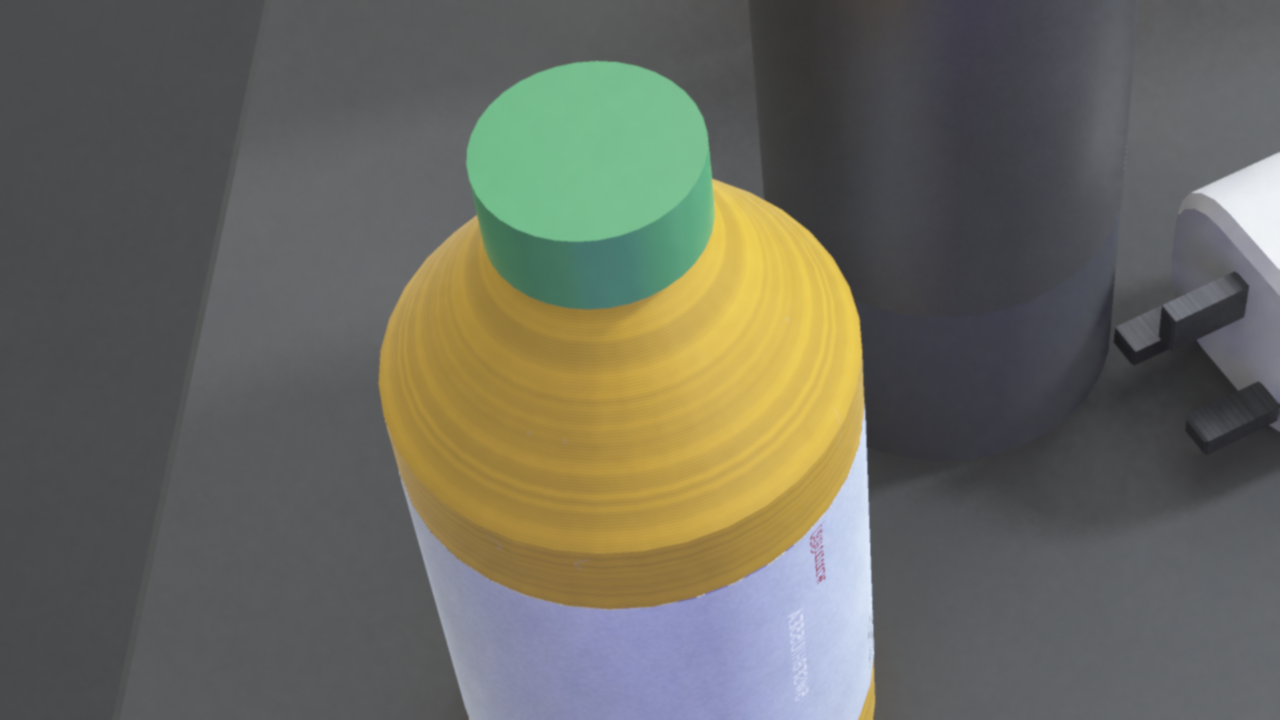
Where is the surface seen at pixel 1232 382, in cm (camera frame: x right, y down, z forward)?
(10.3, 0.4, 45.1)

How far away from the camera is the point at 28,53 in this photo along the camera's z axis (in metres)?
1.809

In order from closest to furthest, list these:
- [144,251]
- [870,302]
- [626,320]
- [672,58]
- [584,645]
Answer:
[626,320], [584,645], [870,302], [672,58], [144,251]

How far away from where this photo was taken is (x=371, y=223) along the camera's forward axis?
0.495 m

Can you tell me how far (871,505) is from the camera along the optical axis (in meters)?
0.445

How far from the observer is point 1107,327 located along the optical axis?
17.76 inches

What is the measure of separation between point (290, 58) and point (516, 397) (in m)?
0.212

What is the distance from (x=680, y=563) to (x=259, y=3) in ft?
5.029

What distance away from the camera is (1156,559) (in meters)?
0.434

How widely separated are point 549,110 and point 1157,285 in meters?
0.179

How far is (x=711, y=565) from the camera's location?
1.111ft

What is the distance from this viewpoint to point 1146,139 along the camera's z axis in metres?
0.491

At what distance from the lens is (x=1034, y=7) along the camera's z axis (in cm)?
36.6

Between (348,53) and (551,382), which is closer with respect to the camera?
(551,382)

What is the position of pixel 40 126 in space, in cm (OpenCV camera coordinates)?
(-40.7, -15.9, 176.5)

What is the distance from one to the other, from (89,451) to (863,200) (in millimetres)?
1248

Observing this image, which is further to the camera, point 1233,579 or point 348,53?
point 348,53

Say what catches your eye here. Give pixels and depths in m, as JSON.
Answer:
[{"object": "bottle", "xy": [633, 425], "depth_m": 0.328}]
